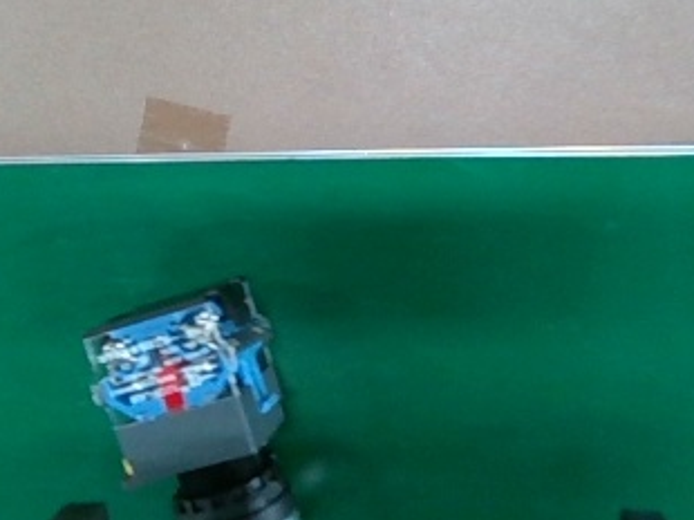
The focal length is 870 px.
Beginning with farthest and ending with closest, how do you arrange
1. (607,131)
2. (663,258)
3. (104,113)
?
(104,113) → (607,131) → (663,258)

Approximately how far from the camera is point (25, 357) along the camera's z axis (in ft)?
0.778

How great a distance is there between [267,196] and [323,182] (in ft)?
0.048

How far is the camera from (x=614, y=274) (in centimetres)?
21.1

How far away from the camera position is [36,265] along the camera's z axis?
9.12 inches

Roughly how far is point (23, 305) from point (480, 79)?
0.494 feet

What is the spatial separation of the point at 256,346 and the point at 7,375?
7.4 centimetres

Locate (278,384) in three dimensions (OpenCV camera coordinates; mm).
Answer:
(-17, 32, 227)

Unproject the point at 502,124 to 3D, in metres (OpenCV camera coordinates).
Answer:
(0.051, -0.044, 0.277)

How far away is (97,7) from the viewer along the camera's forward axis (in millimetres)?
291

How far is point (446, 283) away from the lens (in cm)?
21.7

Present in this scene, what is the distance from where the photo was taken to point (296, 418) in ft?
0.754

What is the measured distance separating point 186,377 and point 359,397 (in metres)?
0.048

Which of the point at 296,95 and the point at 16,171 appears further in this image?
the point at 296,95

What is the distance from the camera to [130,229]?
8.91 inches

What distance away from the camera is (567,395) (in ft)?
0.716

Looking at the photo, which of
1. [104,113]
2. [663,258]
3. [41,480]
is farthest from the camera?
[104,113]

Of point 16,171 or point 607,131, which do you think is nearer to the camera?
point 16,171

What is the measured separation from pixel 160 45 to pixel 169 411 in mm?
140

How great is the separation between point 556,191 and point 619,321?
37 mm

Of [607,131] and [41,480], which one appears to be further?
[607,131]

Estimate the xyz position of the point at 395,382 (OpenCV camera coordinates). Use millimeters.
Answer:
(13, 31, 224)

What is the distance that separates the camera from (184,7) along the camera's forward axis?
28.6 cm
